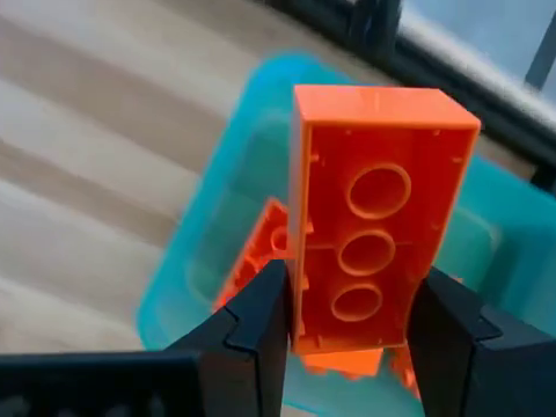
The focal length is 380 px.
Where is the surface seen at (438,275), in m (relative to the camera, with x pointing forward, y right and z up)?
(0.087, 0.038, -0.016)

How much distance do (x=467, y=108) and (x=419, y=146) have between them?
17.3cm

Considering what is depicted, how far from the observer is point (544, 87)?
22.6 cm

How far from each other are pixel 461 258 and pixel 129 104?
0.706 feet

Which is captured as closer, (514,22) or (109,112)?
(109,112)

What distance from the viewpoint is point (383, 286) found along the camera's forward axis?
86 millimetres

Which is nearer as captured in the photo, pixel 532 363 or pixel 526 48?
pixel 532 363

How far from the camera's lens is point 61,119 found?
0.197m

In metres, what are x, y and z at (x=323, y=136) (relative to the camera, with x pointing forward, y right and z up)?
(0.067, 0.008, 0.013)

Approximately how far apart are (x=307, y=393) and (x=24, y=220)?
17.9cm

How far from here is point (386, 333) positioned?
0.093 m

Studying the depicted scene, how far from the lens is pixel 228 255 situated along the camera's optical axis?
0.694ft

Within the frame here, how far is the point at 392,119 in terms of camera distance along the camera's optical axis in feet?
0.216

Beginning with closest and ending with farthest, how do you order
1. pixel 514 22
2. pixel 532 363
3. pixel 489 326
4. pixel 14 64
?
pixel 532 363 → pixel 489 326 → pixel 14 64 → pixel 514 22

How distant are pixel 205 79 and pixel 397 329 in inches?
6.56

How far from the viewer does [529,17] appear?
225mm

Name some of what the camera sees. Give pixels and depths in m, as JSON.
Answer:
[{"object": "red-orange rectangular brick", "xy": [375, 226], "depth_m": 0.078}, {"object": "teal bin", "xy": [532, 250], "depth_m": 0.209}]

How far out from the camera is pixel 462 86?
0.210 metres
